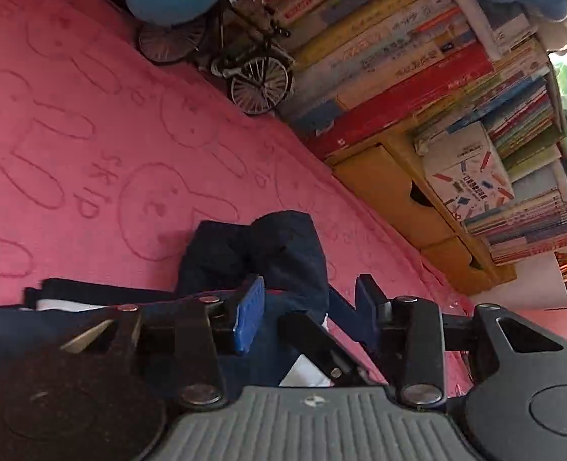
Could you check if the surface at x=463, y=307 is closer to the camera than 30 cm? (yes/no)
no

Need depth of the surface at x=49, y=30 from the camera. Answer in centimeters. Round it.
About 20 cm from the camera.

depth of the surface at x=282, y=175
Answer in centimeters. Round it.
That's 37 cm.

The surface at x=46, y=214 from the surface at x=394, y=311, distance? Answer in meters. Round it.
0.19 m

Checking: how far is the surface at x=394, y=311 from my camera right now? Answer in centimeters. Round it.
About 11 cm from the camera.

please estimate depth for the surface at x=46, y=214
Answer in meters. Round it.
I'd estimate 0.18 m.

